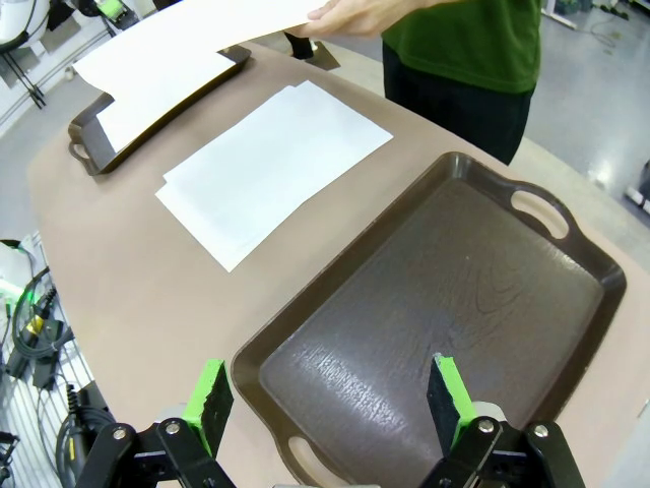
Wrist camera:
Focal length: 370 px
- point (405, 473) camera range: 12.0 in.
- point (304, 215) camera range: 18.4 in.
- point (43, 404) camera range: 21.0 in.
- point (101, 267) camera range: 19.1 in.
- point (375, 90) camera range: 72.4 in.
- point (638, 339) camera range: 12.5 in.
